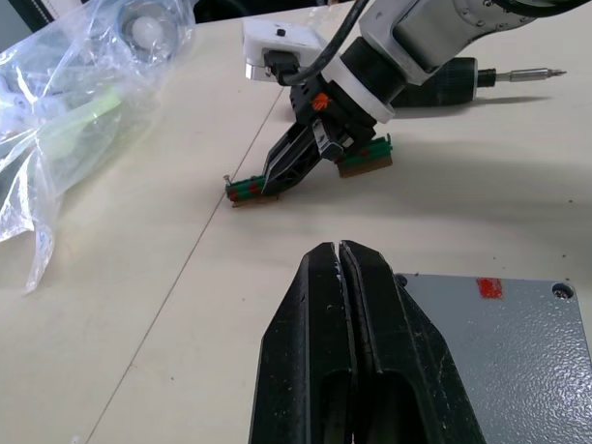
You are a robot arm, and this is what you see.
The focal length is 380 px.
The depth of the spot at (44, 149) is 331 mm.
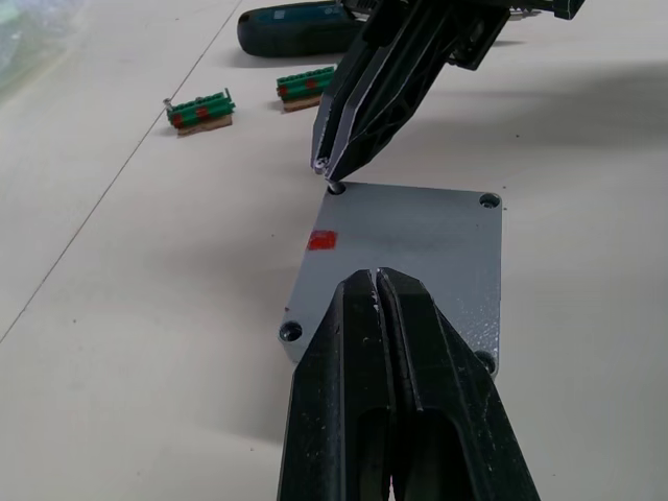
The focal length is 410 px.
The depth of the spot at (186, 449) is 172 mm.
